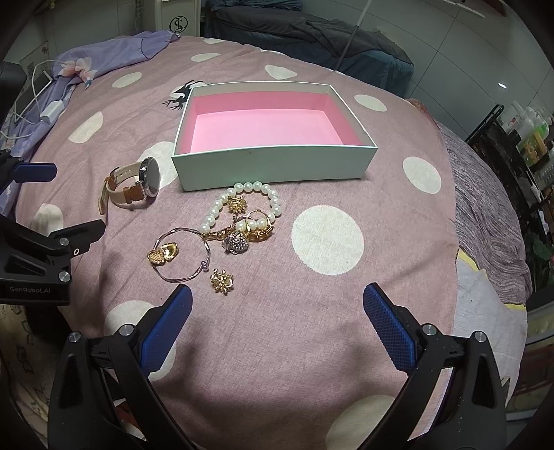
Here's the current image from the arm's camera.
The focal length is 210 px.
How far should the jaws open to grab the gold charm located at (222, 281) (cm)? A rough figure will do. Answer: about 2 cm
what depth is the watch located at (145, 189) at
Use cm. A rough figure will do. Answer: about 17 cm
